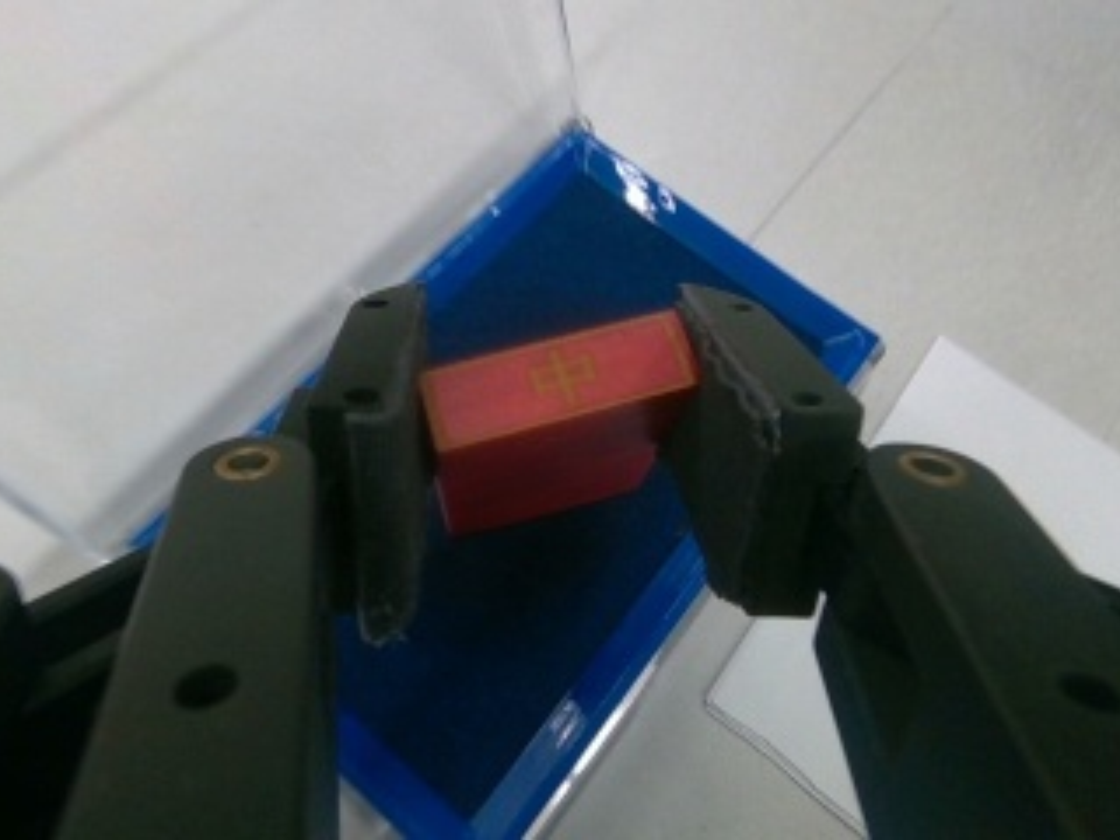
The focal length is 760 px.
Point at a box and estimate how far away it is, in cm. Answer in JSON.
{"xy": [544, 645], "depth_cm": 13.4}
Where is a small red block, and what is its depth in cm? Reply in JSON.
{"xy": [551, 411], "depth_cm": 9.7}
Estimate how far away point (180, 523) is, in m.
0.067
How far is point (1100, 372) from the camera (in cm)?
18.0
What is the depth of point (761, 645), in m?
0.150
